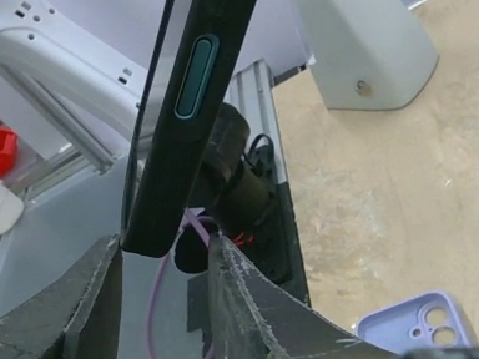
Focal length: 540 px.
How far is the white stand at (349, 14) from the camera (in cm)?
53.5
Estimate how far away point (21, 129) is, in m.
1.147
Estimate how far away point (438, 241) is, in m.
0.434
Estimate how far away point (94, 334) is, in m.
0.088
